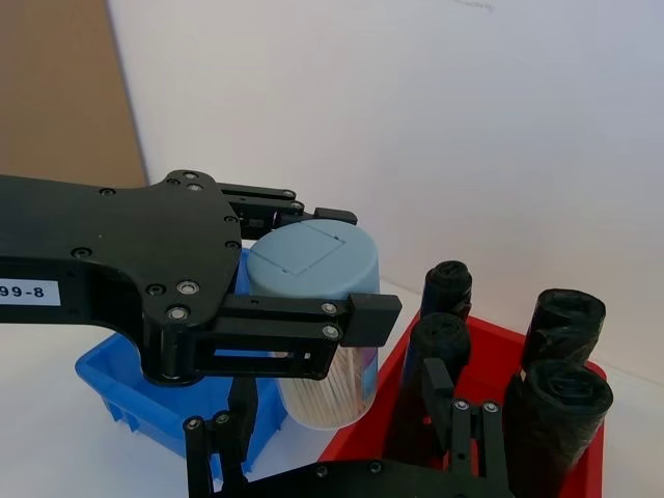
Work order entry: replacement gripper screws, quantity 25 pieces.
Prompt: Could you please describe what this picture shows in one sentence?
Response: A black robotic gripper holds a clear container of thin sticks with a pale blue lid, near a blue bin and a red bin that holds black cylindrical rolls, against a white wall.

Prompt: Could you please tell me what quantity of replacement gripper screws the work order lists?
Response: The work order lists 25 pieces.

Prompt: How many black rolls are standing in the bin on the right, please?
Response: There are four black rolls in the bin.

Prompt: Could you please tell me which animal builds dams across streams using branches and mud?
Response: The beaver.

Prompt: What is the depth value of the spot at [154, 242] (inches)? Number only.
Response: 5.5

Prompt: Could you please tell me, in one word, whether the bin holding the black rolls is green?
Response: Red.

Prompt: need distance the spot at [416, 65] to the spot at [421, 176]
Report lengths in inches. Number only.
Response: 4.8

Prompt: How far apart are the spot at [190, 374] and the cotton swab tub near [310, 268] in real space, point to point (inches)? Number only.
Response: 2.1

